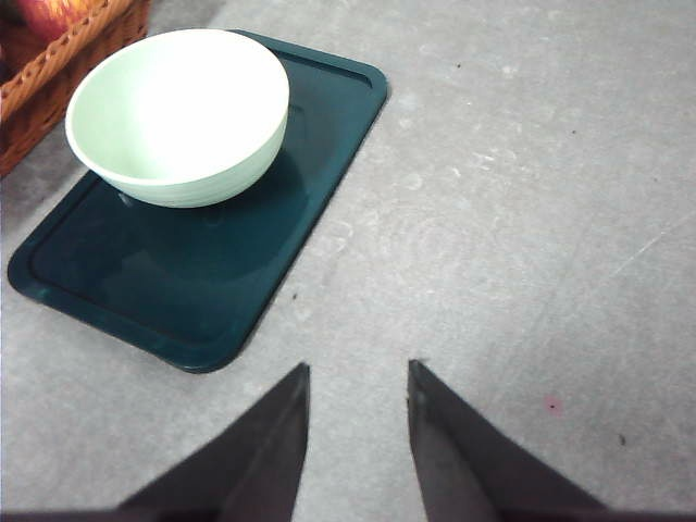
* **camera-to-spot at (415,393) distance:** 10.7 centimeters
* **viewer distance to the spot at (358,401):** 26.8 centimeters
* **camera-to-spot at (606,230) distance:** 32.1 centimeters
